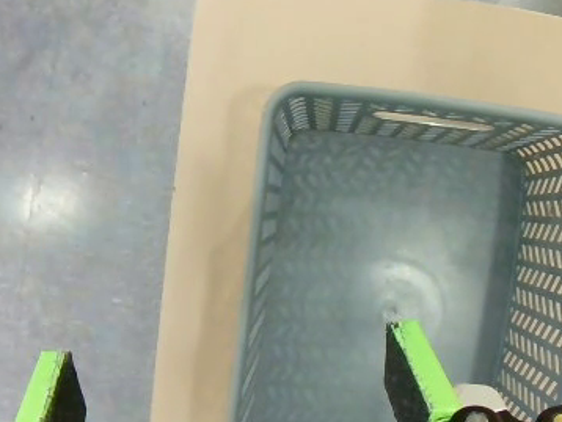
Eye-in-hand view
Which is nearest the camera out of point <71, 170> and point <379, 57>? Answer: Point <379, 57>
Which of point <145, 104> and the empty basket at pixel <416, 270> is at the greater distance from the camera? Answer: Point <145, 104>
Say whether point <43, 280> sits closer to the lens than point <212, 284> does. Reply YES or NO. Answer: NO
What's the depth to point <295, 157>? Answer: ~45 cm
Less than 30 cm from the camera: is that where point <253, 32> is? Reply YES or NO. Answer: NO
Distance from the empty basket at pixel <416, 270> to point <212, 284>? Answer: ~17 cm
